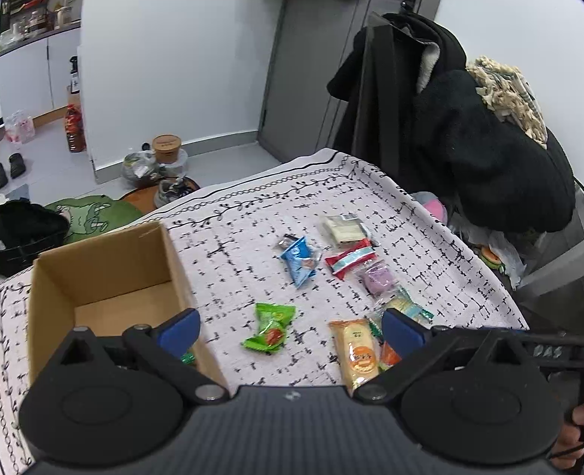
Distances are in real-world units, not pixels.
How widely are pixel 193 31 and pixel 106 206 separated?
2.748 ft

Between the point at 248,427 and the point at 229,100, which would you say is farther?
the point at 229,100

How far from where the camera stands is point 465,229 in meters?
0.486

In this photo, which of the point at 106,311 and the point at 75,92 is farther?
the point at 75,92

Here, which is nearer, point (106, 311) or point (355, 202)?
point (106, 311)

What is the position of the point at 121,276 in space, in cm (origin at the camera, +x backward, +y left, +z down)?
(-26.6, 19.0, 4.2)

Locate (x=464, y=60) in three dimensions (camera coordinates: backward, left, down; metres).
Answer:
(-0.469, -0.411, -0.426)

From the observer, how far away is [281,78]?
1.237m

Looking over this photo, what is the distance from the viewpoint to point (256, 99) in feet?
4.473

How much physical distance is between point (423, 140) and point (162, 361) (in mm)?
506

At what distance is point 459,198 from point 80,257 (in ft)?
1.948

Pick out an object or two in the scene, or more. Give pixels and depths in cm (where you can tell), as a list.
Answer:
- open cardboard box (104, 260): 24.2 cm
- red packet (351, 258): 36.1 cm
- green packet (272, 327): 27.6 cm
- orange-labelled cake bar (358, 354): 26.8 cm
- green wrapper (188, 358)
- desk (425, 256): 40.7 cm

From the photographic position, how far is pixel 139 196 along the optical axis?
1.050 m

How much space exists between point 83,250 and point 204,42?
1.173 meters

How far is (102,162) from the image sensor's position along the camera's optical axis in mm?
1051

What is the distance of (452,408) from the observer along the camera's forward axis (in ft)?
0.152

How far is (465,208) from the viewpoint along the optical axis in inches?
17.93

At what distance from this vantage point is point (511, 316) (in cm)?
31.8
